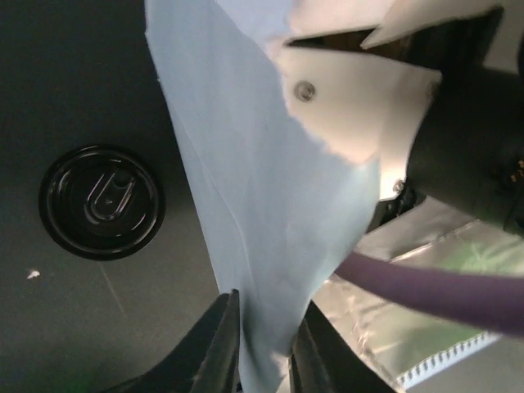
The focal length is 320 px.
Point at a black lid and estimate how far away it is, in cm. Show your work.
Location: (102, 204)
Edge pixels: (101, 146), (101, 259)
Apparent span = 259 - 146 = 113 px
Real span ≈ 8.8 cm
Distance from the camera = focal length · real span / apparent span = 320 · 8.8 / 113 = 24.9 cm
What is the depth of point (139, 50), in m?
0.27
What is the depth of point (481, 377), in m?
0.39
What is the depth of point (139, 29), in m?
0.27
